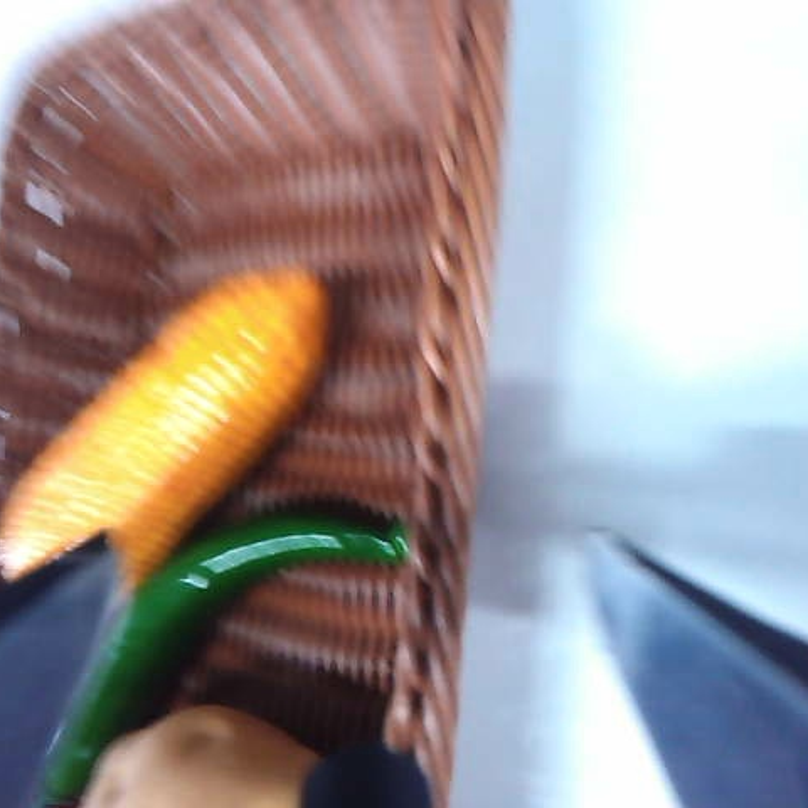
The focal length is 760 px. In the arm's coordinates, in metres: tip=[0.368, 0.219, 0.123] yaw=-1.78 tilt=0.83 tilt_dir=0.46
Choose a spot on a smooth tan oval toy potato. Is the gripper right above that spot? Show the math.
Smooth tan oval toy potato: pixel (197, 763)
Spot straight below the gripper: (557, 568)
Error right in the image ≈ 0.028 m, after correcting for the viewing angle (in raw pixels, the point is left of the landing spot)
Error up in the image ≈ -0.022 m
Image right, in the arm's axes = (cos(yaw), sin(yaw)) = (cos(-1.78), sin(-1.78)) = (-0.208, -0.978)
Image up, in the arm's axes = (-sin(yaw), cos(yaw)) = (0.978, -0.208)
Move = error right * image right + error up * image up = 0.028 * (-0.208, -0.978) + (-0.022) * (0.978, -0.208) = (-0.027, -0.023) m
New position = tip + move = (0.368, 0.219) + (-0.027, -0.023) = (0.341, 0.196) m
Length of the move = sqrt((-0.027)^2 + (-0.023)^2) = 0.035 m
Lined up (within 0.02 m)? 0.035 >= 0.02, so no
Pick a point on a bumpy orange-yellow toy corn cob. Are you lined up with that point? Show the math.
Bumpy orange-yellow toy corn cob: pixel (165, 419)
Spot straight below the gripper: (557, 568)
Error right in the image ≈ -0.096 m
Error up in the image ≈ 0.042 m
Image right, in the arm's axes = (cos(yaw), sin(yaw)) = (cos(-1.78), sin(-1.78)) = (-0.208, -0.978)
Image up, in the arm's axes = (-sin(yaw), cos(yaw)) = (0.978, -0.208)
Move = error right * image right + error up * image up = -0.096 * (-0.208, -0.978) + 0.042 * (0.978, -0.208) = (0.061, 0.085) m
New position = tip + move = (0.368, 0.219) + (0.061, 0.085) = (0.429, 0.304) m
Length of the move = sqrt(0.061^2 + 0.085^2) = 0.105 m
Lined up (within 0.02 m)? 0.105 >= 0.02, so no
